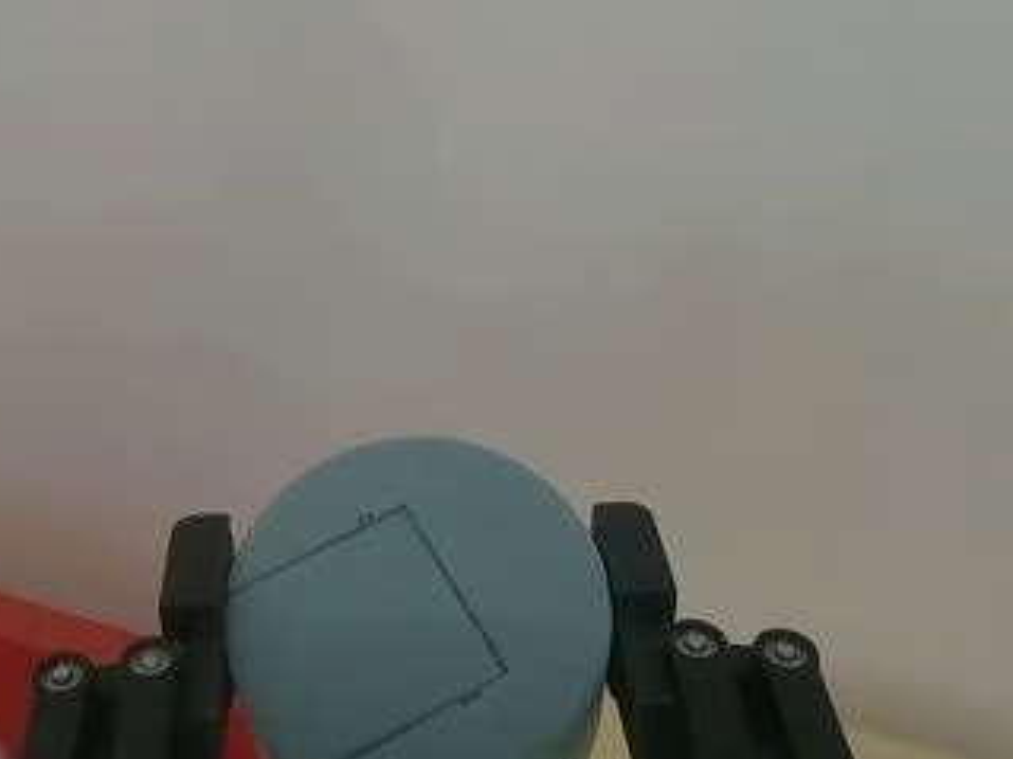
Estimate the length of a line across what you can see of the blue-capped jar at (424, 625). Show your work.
True size ≈ 4.6 cm
Endpoints: (230, 632), (611, 620)
Apparent size = √((611 − 230)² + (632 − 620)²) = 381 px
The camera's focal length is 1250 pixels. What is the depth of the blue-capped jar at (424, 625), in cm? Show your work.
Depth = focal length × true size / apparent size = 1250 × 4.6 / 381 = 15.1 cm
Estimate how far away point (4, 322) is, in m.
0.470
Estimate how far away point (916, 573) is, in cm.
31.3
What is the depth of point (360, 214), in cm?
35.4
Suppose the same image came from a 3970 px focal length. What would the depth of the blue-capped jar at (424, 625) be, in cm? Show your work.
Depth = focal length × true size / apparent size = 3970 × 4.6 / 381 = 47.9 cm
